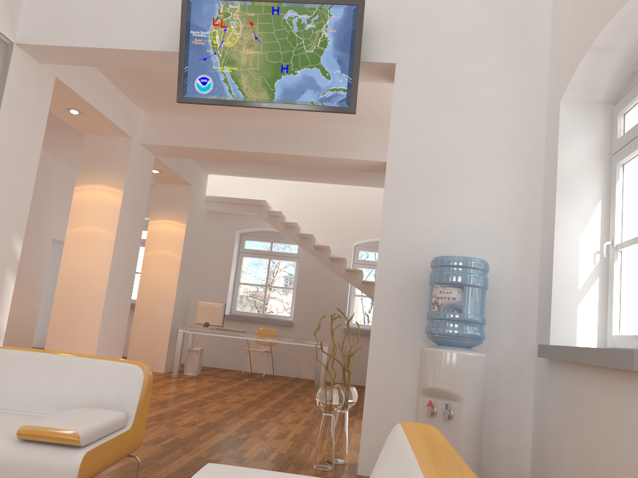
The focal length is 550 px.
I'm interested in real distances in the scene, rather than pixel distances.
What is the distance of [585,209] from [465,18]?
1724 millimetres

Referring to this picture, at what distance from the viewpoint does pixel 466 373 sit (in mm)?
3339

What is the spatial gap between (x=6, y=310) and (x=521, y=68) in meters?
4.67

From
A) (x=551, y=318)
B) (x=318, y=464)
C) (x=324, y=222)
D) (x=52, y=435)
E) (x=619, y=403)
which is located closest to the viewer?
(x=52, y=435)

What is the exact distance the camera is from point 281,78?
4.16m

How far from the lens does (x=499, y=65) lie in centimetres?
412

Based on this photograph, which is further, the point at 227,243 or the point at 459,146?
the point at 227,243

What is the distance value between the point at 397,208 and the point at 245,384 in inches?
202

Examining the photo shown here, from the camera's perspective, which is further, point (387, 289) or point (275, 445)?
point (275, 445)

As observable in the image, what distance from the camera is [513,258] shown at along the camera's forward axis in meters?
3.87

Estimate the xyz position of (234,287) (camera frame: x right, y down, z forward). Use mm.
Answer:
(-1672, 956, 10941)

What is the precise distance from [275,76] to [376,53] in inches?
31.2

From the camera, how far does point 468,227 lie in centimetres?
394

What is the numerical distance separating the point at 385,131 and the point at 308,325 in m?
4.77

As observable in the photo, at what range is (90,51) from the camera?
4.58 meters

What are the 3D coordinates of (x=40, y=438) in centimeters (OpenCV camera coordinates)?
(-113, 81, 225)

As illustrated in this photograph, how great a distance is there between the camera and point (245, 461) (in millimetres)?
3758

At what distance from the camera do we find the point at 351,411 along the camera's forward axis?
21.8ft

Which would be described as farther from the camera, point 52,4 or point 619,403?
point 52,4

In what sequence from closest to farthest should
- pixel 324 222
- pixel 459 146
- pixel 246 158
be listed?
pixel 459 146
pixel 246 158
pixel 324 222

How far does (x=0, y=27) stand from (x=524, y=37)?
161 inches

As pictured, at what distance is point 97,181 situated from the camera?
674cm

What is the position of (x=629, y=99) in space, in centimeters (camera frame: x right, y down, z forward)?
(190, -85, 339)
